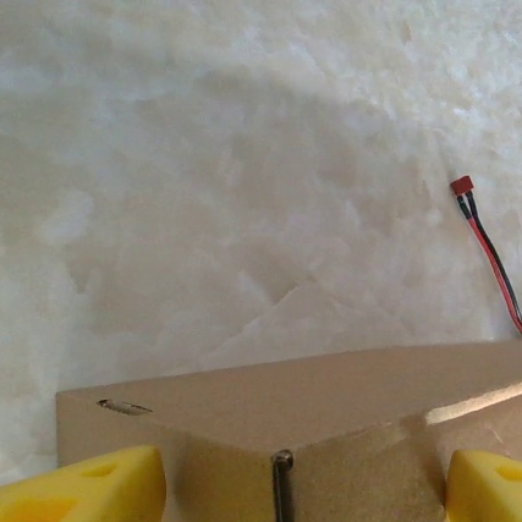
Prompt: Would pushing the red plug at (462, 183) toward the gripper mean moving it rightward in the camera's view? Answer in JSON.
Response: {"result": "no"}

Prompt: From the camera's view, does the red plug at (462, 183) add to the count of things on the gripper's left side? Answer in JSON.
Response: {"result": "no"}

